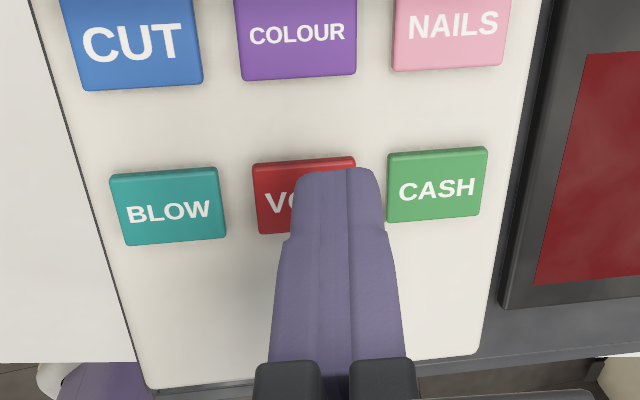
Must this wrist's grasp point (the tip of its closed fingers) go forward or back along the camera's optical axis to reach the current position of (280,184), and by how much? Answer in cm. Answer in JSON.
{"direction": "forward", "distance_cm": 8.5}

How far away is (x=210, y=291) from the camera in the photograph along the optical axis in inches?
9.79

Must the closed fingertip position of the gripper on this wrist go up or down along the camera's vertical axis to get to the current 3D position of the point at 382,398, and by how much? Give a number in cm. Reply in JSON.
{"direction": "down", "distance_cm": 3.1}

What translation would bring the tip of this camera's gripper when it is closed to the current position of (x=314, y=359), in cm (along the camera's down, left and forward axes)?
(2.8, 0.6, -4.5)

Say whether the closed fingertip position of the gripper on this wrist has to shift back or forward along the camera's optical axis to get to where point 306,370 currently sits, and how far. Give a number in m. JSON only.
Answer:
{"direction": "back", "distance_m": 0.049}

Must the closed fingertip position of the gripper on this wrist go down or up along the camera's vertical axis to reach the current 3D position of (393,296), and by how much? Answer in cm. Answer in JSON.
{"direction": "down", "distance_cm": 1.9}

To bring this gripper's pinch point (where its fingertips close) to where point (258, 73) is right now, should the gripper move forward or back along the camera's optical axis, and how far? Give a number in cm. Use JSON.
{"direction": "forward", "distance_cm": 6.0}

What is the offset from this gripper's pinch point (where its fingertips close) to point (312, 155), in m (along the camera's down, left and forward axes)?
(-0.018, 0.008, 0.087)

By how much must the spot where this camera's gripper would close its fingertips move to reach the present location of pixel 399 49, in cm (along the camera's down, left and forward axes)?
(-5.5, -2.5, 6.1)

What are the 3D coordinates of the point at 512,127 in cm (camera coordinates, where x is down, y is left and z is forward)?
(-3.2, -8.4, 22.2)

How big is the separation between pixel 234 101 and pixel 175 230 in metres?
0.062

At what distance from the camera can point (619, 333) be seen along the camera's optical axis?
13.24 inches

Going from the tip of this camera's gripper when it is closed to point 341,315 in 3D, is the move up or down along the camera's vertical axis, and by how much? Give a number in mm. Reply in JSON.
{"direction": "down", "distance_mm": 22}

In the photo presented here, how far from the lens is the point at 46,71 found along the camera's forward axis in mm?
308

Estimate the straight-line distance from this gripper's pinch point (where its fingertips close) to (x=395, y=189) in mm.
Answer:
97

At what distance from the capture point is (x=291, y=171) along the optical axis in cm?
21.3

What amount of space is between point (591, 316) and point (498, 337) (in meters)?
0.061

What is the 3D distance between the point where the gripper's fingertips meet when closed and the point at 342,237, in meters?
0.026

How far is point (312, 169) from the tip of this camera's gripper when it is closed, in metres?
0.084

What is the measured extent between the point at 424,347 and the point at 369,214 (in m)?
0.199
